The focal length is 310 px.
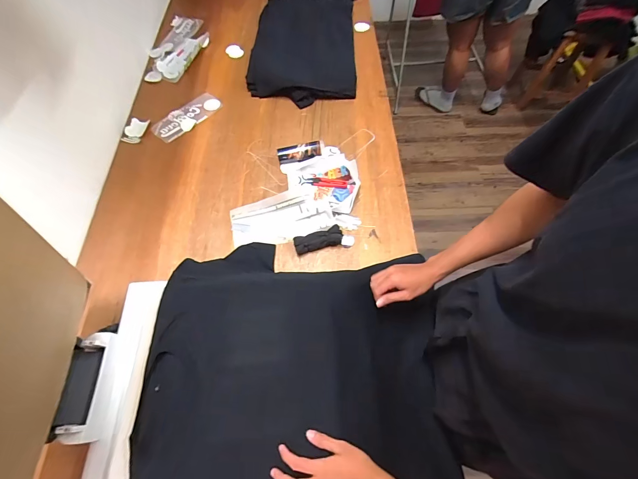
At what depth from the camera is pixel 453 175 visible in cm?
190.2

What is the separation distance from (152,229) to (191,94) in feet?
2.075

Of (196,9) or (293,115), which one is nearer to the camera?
(293,115)

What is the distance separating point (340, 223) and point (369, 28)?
0.919m

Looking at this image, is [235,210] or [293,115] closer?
[235,210]

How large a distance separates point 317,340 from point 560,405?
17.11 inches

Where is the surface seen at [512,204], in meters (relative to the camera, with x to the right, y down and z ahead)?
(0.311, -0.057, 0.494)

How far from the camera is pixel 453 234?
1.684m

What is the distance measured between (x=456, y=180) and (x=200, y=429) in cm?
184.0

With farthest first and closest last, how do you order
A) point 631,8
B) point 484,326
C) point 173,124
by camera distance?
point 631,8 → point 173,124 → point 484,326

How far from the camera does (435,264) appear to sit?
23.42 inches

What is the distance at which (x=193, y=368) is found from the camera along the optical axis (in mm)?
581

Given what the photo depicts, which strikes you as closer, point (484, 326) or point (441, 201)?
point (484, 326)

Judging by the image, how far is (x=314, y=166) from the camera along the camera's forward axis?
2.971ft

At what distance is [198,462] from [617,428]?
562 millimetres

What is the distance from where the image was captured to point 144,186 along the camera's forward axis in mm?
921

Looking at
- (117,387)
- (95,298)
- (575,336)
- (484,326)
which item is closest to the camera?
(575,336)

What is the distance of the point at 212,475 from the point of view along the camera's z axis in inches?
19.98

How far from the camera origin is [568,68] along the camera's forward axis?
83.26 inches

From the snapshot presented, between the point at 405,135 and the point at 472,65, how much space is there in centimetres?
85.4

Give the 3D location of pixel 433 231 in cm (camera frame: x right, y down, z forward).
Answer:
(63.4, -4.3, 169.9)

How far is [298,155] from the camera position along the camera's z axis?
91.8cm

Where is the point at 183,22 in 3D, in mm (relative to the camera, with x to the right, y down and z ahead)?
(-571, -910, 1293)
